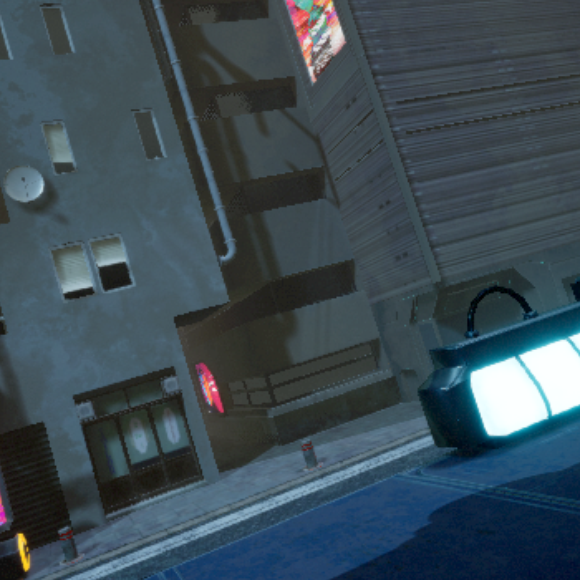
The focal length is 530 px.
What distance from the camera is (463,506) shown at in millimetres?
1644

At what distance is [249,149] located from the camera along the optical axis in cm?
1595

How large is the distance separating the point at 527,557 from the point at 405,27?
52.6ft

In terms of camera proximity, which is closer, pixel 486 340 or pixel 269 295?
pixel 486 340

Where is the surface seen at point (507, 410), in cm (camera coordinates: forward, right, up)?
(212, 80, -46)

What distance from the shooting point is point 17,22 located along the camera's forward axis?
40.6 feet

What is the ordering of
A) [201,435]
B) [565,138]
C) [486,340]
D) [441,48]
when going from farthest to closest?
[565,138], [441,48], [201,435], [486,340]

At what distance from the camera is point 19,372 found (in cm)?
1067

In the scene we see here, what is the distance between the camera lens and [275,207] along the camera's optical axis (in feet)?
54.0

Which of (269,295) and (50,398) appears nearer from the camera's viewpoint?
(50,398)

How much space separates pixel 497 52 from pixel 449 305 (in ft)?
24.5

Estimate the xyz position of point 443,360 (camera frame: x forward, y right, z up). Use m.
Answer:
(2.27, 0.61, -0.30)

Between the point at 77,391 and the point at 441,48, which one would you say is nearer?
the point at 77,391

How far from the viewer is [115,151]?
12.7m

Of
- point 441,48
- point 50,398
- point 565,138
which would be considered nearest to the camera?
point 50,398

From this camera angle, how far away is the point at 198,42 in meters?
16.0

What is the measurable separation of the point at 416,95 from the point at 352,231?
12.9 ft

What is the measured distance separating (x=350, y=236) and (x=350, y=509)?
14953mm

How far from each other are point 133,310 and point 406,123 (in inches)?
333

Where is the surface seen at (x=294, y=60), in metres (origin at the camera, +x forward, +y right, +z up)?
(17.08, -0.02, 7.03)

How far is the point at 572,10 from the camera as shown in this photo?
1806 cm

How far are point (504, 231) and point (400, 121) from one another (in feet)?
13.0

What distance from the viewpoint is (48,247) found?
1158cm
